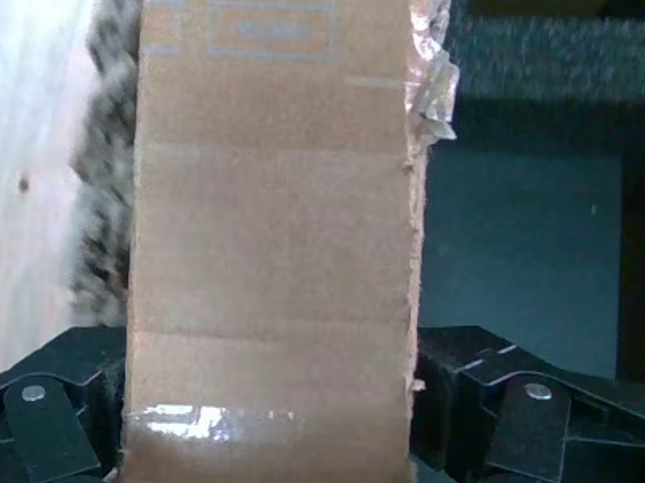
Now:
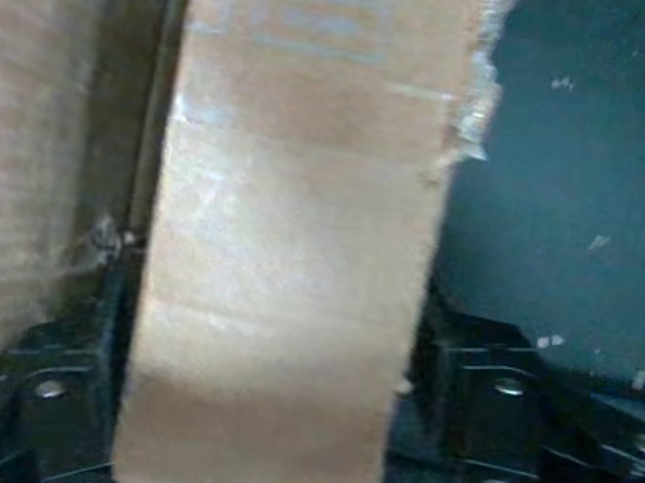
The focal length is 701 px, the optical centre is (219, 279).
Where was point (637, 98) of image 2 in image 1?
[489, 260]
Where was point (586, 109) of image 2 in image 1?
[459, 270]
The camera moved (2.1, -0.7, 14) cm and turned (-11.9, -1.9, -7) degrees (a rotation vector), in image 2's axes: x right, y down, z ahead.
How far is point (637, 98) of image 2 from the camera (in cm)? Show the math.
Match in image 1: (489, 260)
Lens distortion: small
With the camera's turn undone = (489, 260) rotated by (11.9, 1.9, 7) degrees = (532, 147)
Shift in x = 532 − 637 = -105 px
Pixels from centre = 532 − 219 = 313 px
Depth = (focal length × move right − pixels from centre × move ahead) / shift = (701 × 2.1 − 313 × 14) / (-105) = (1472.1 − 4382) / (-105) = -2909.9 / (-105) = 27.7 cm
